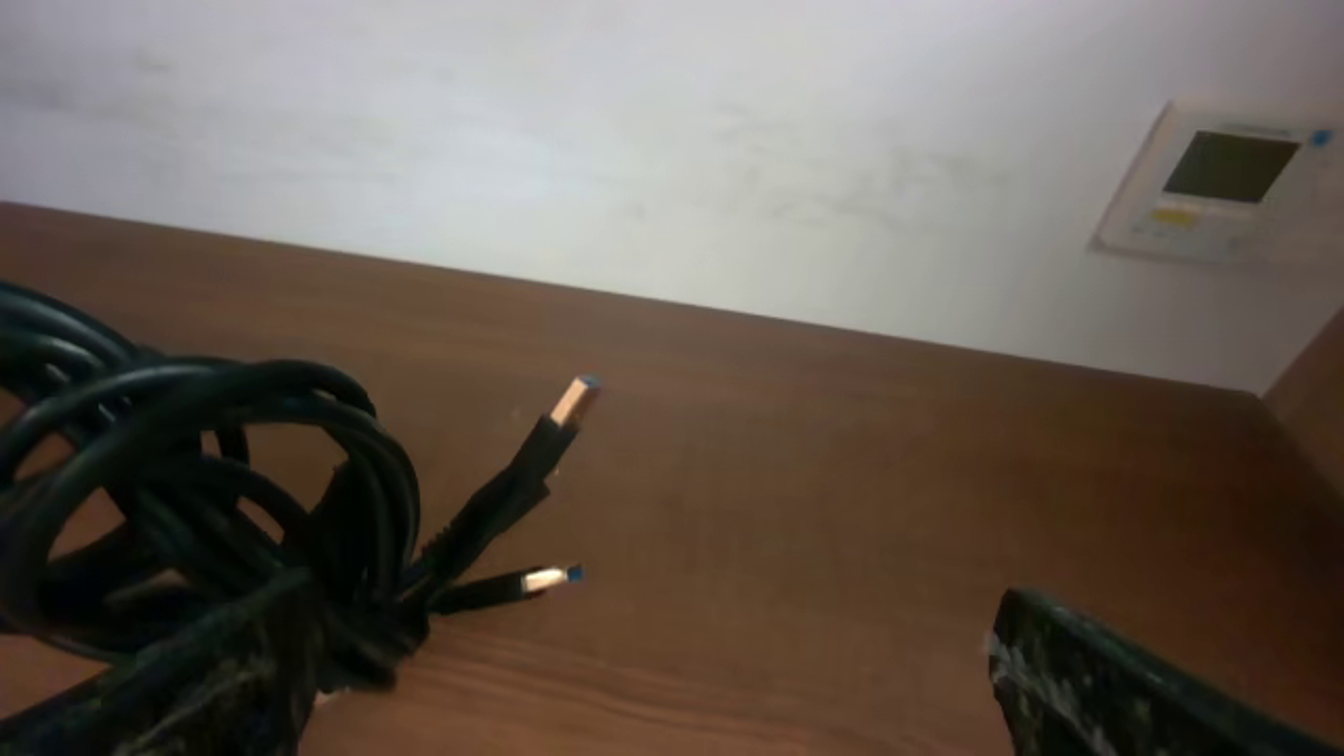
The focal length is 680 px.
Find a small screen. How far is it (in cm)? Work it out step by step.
Location: (1214, 179)
Opposite edges: (1180, 159), (1280, 174)
Apparent size = sqrt((1280 - 1180)^2 + (174 - 159)^2) = 101 px
Real size ≈ 8.0 cm
Distance from the camera = focal length * real size / apparent size = 680 * 8.0 / 101 = 53.9 cm
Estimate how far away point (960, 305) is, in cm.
67.0
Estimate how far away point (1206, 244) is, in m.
0.59
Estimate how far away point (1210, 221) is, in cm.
57.6
